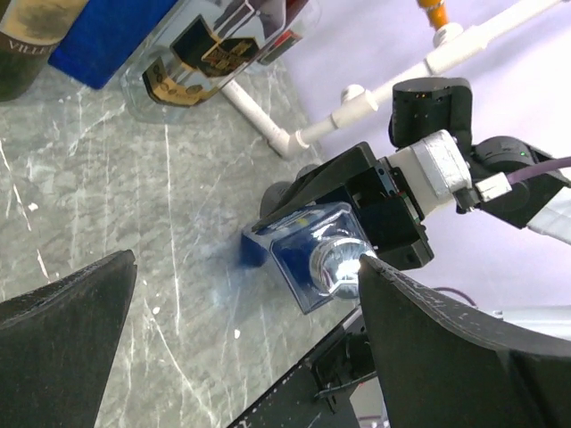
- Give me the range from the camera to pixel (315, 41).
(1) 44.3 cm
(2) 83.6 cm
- 2
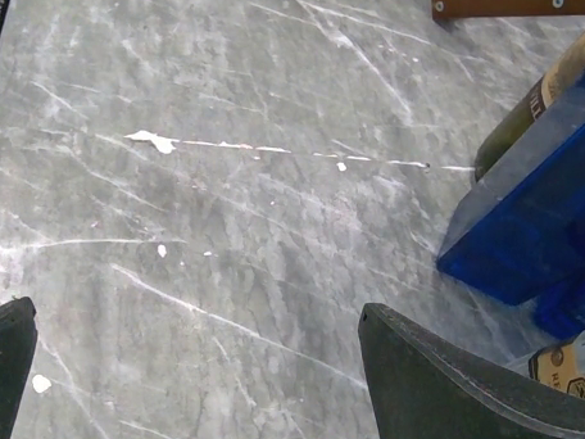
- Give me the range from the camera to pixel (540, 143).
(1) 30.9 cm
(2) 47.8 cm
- 1
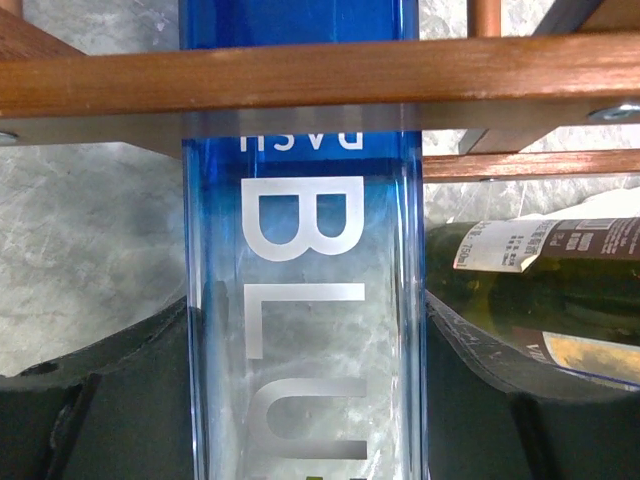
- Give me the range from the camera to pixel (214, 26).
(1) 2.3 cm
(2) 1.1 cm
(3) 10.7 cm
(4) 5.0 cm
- 3
